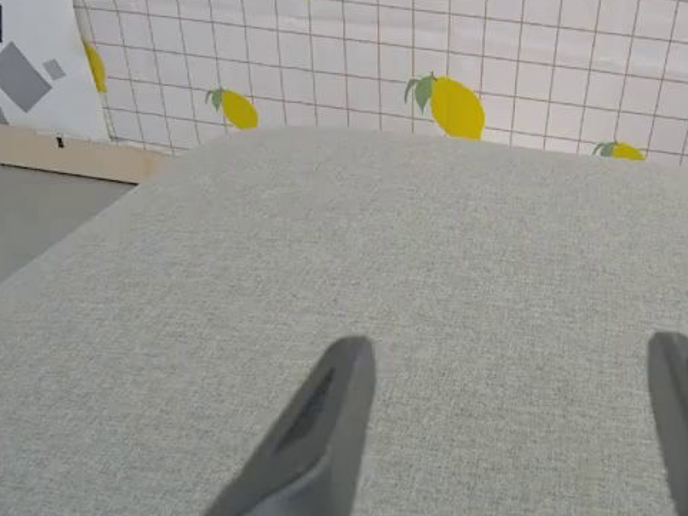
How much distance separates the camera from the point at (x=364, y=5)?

approximately 97.5 centimeters

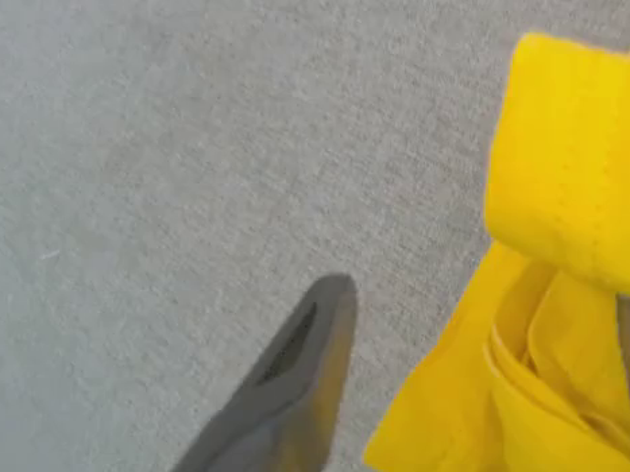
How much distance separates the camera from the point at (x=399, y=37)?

approximately 17.6 centimeters

